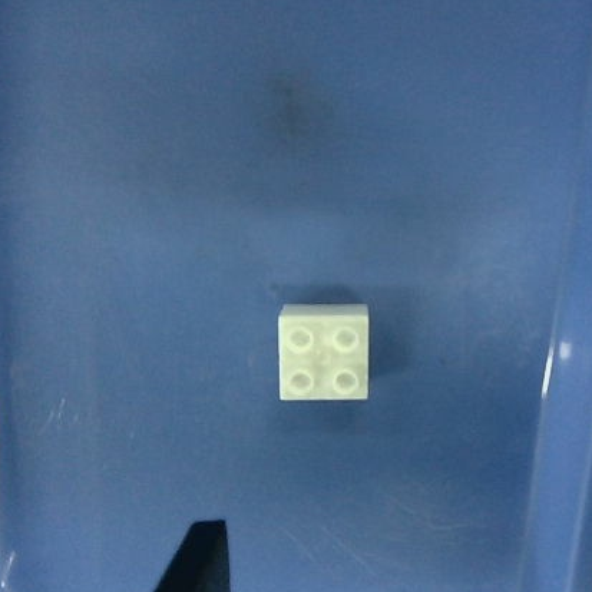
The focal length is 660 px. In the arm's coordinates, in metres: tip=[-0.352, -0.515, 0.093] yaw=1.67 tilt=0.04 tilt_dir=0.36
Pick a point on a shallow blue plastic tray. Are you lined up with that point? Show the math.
Shallow blue plastic tray: pixel (182, 142)
Spot straight below the gripper: (411, 388)
Error right in the image ~ -0.085 m
Error up in the image ~ 0.099 m
Image right, in the arm's axes = (cos(yaw), sin(yaw)) = (cos(1.67), sin(1.67)) = (-0.099, 0.995)
Image up, in the arm's axes = (-sin(yaw), cos(yaw)) = (-0.995, -0.099)
Move = error right * image right + error up * image up = -0.085 * (-0.099, 0.995) + 0.099 * (-0.995, -0.099) = (-0.090, -0.094) m
Goal = tip + move = (-0.352, -0.515) + (-0.090, -0.094) = (-0.442, -0.609) m
Length of the move = sqrt((-0.090)**2 + (-0.094)**2) = 0.130 m
Lined up (within 0.02 m)? 0.130 >= 0.02, so no
